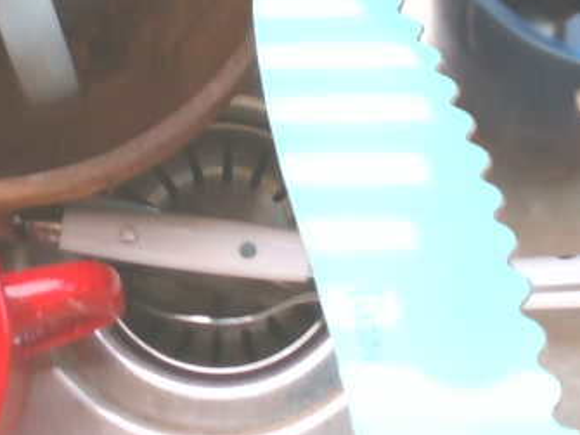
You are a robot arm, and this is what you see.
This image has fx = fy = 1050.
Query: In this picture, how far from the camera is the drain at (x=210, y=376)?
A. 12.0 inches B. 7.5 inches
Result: A
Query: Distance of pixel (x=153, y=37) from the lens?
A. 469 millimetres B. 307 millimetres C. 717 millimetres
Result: B
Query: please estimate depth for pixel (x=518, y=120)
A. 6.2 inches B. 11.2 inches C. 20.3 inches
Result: B
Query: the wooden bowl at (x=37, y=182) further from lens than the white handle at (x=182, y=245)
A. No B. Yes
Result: A
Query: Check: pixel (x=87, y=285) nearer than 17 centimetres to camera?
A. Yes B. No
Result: B
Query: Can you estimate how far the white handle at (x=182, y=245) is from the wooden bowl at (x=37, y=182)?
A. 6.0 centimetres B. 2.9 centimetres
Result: A
